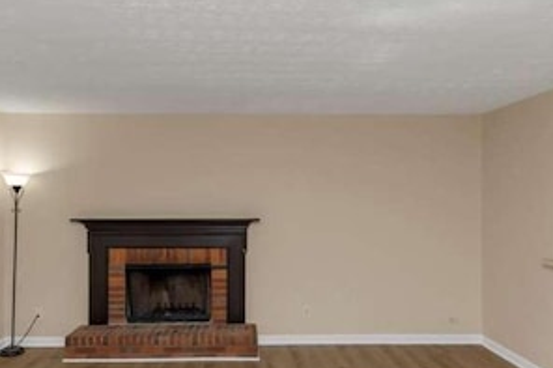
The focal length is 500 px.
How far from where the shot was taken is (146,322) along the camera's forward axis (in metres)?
5.22

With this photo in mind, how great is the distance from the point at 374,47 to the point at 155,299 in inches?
142

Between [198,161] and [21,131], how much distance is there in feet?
6.19

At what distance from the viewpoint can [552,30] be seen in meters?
2.80

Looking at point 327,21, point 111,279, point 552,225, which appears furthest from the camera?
point 111,279

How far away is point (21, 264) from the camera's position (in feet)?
16.9

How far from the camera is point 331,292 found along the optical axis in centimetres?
537

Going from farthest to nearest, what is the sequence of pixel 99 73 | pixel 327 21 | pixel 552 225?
pixel 552 225
pixel 99 73
pixel 327 21

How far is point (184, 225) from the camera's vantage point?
203 inches

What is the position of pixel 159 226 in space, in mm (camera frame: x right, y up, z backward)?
(-1219, -452, -5151)

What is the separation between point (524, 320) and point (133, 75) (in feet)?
13.1

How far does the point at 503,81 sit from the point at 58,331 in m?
4.79

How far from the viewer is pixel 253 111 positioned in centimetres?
511

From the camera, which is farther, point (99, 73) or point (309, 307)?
point (309, 307)

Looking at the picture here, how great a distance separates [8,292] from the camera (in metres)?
5.13

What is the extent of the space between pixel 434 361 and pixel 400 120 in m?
2.48

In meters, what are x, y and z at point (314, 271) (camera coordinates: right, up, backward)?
(0.40, -0.95, -5.39)

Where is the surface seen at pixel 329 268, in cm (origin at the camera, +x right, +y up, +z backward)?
(56, -91, -540)

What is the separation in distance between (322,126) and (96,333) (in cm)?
313

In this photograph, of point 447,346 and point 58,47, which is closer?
point 58,47

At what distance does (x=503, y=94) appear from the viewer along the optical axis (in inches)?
175

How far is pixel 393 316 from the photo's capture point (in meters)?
5.40

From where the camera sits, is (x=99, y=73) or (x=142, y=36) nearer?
(x=142, y=36)
